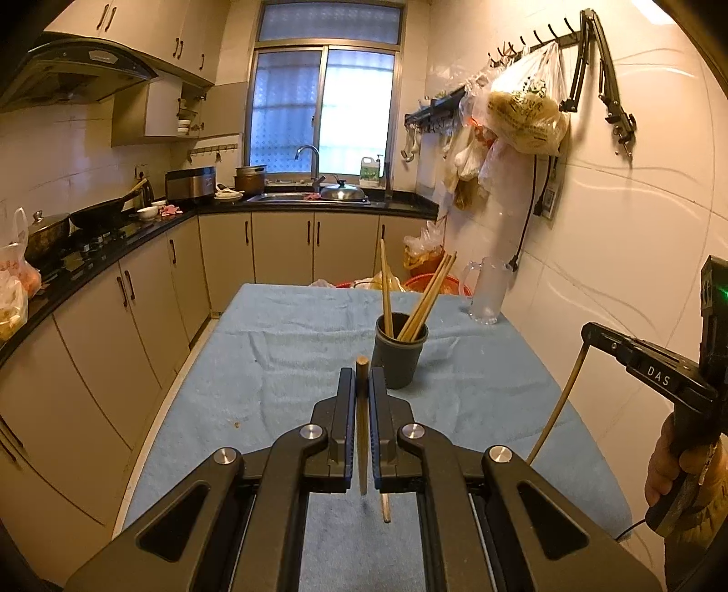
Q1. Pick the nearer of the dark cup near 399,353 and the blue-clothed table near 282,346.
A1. the dark cup

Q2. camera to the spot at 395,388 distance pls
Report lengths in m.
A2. 0.440 meters

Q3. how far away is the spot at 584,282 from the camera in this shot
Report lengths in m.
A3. 0.519 meters

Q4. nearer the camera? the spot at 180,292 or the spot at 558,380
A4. the spot at 558,380

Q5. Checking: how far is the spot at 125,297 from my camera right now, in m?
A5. 0.812 meters

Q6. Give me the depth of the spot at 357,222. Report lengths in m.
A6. 1.532 meters

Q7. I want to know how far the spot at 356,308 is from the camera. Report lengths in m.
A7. 0.654 meters

